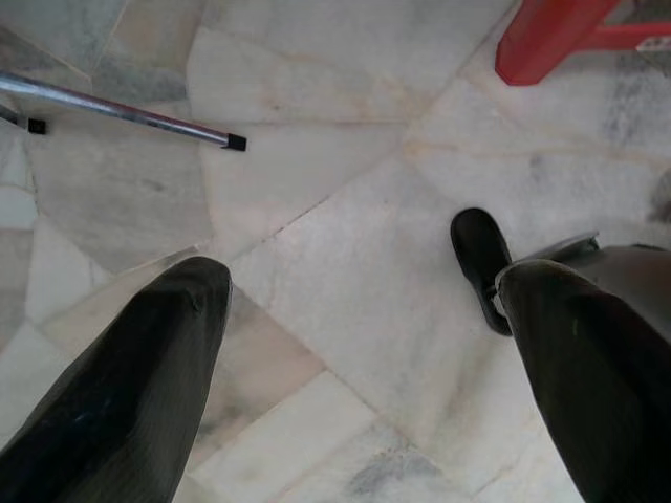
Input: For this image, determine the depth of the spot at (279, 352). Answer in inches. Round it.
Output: 27 in.
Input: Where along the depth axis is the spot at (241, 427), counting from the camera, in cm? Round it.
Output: 71 cm.
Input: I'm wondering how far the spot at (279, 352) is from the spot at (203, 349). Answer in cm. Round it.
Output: 63 cm.
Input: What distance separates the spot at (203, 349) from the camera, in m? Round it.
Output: 0.08 m.
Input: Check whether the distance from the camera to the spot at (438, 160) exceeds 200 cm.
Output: No.
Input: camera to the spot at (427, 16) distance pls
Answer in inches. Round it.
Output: 25 in.
